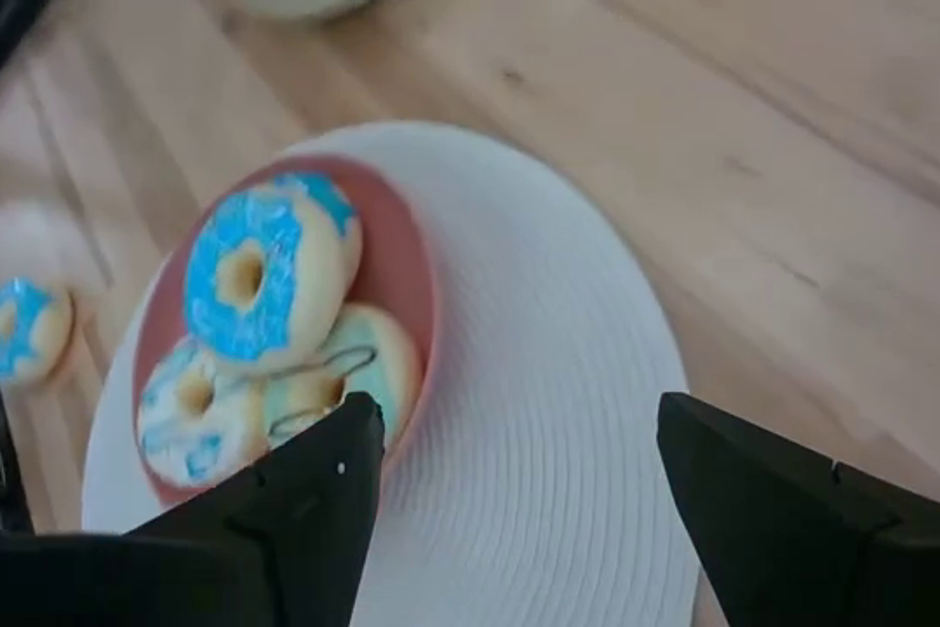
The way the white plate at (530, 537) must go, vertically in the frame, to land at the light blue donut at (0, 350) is up.
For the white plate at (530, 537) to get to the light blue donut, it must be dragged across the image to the left.
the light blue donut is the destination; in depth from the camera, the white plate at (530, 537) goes farther
